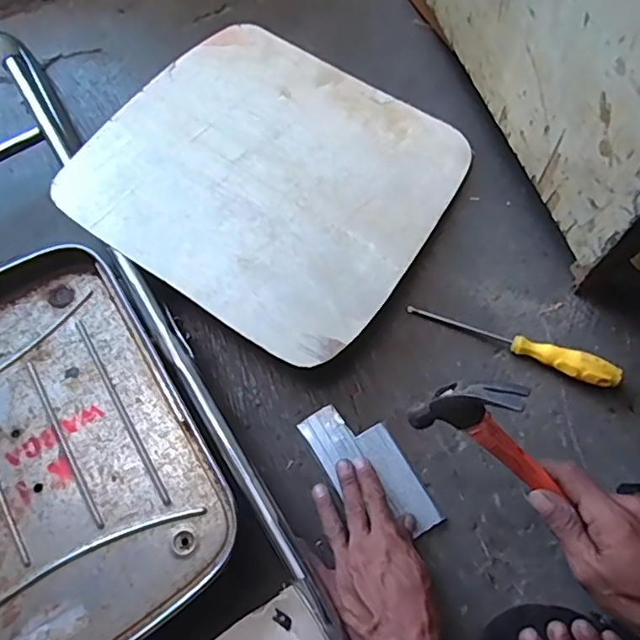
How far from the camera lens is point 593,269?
1.785ft

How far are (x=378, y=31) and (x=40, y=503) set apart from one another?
2.194ft

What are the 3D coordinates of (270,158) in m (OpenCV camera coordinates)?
(-0.057, -0.186, 0.638)

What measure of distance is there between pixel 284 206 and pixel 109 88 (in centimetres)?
31.3

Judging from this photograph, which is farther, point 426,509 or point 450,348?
point 450,348

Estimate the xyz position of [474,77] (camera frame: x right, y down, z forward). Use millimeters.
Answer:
(176, -276, 630)

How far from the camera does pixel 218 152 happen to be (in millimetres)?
633

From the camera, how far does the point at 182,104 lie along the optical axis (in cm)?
65.4

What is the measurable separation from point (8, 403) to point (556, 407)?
55.0cm

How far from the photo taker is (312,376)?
588 millimetres

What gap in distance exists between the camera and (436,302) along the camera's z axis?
605mm

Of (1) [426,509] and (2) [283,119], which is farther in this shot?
(2) [283,119]

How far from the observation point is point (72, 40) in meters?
0.743

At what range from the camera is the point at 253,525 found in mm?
478

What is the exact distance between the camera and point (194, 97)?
659 millimetres

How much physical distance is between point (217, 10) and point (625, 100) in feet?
1.845

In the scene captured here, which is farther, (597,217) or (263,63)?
(263,63)

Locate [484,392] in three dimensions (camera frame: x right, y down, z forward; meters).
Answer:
(0.120, 0.053, 0.403)

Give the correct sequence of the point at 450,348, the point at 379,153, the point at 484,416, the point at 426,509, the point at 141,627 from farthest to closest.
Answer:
1. the point at 379,153
2. the point at 450,348
3. the point at 426,509
4. the point at 141,627
5. the point at 484,416

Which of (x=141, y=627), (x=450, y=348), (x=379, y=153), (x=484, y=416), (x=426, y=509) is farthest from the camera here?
(x=379, y=153)

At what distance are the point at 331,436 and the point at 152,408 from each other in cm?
17.8

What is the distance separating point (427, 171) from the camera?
0.638 m

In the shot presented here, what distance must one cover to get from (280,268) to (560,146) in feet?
0.968
